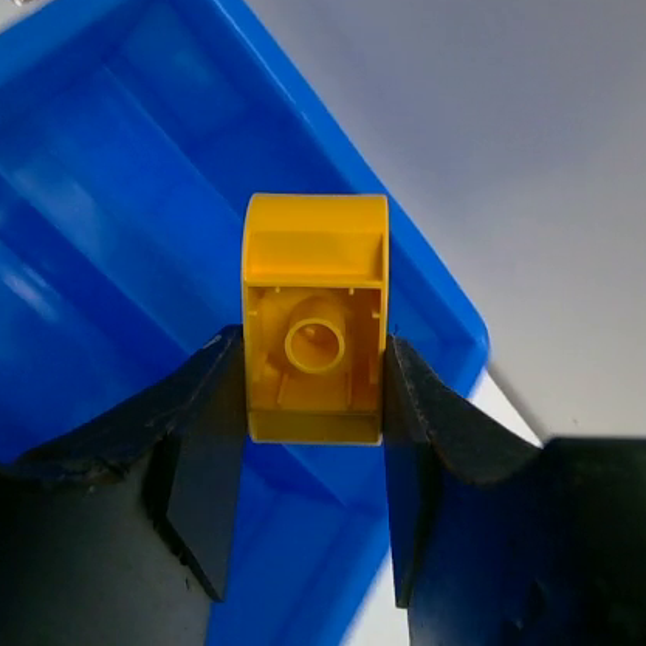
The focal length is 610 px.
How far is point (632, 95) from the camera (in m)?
0.21
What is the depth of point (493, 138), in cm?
25.7
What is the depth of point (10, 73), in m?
0.15
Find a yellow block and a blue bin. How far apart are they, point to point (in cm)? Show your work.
Yellow block: pixel (313, 250), depth ≈ 13.1 cm
Blue bin: pixel (68, 262), depth ≈ 19.5 cm
Difference in the image plane ≈ 8.2 cm
Depth difference = 19.5 − 13.1 = 6.4 cm
Straight-line distance = √(difference in the image plane² + depth difference²) = √(8.2² + 6.4²) = 10.4 cm
